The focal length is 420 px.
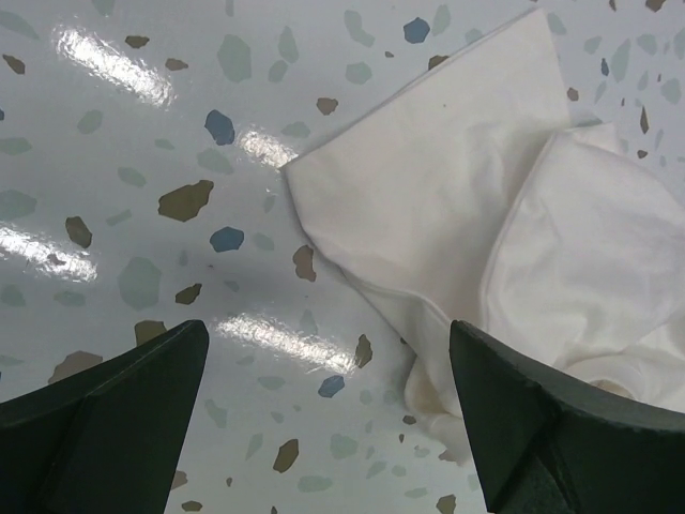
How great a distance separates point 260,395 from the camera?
0.218m

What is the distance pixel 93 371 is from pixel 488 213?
8.62 inches

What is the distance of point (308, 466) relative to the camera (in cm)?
23.6

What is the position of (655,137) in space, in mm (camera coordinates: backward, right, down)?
(-295, 219, -88)

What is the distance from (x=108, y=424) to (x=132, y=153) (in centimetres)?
12.9

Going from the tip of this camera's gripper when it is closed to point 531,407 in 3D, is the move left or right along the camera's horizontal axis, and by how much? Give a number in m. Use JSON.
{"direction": "right", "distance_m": 0.045}

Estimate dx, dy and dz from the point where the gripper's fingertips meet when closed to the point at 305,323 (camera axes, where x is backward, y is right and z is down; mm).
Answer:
(-72, -15, 9)

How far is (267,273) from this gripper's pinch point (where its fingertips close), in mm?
71

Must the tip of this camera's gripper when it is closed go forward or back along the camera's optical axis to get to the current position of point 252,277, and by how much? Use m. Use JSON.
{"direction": "forward", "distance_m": 0.057}

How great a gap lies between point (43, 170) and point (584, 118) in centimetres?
29.9

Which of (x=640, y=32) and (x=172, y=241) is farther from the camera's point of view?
(x=640, y=32)

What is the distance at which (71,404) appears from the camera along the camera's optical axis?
0.250 feet

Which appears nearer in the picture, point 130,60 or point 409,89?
point 130,60

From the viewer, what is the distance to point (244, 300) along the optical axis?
206 millimetres

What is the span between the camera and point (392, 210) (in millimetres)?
228

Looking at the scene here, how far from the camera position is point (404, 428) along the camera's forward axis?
0.256 metres

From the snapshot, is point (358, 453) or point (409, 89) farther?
point (358, 453)

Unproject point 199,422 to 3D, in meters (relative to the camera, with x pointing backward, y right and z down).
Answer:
(-0.208, -0.075, 0.081)

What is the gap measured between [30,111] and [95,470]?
149 millimetres

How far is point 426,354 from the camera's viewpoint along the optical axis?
0.217 metres

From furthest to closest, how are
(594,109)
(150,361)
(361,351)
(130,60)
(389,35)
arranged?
(594,109)
(361,351)
(389,35)
(130,60)
(150,361)

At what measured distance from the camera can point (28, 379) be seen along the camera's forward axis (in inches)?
6.98

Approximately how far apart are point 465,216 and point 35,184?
8.29 inches

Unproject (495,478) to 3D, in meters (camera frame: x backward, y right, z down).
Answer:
(-0.104, 0.037, 0.055)

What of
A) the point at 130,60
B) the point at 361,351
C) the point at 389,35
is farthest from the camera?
the point at 361,351

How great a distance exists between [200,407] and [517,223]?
18.9cm

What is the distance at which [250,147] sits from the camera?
19.5cm
